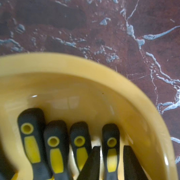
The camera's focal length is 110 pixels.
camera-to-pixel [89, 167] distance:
7.1 cm.
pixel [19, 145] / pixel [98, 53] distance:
10.0 cm.
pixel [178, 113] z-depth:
10.8 cm.
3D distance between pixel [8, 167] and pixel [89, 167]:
7.6 cm.
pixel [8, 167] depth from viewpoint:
10.9 cm.
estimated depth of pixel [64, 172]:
10.0 cm.
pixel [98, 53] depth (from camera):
10.1 cm.
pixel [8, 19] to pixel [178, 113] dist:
17.6 cm.
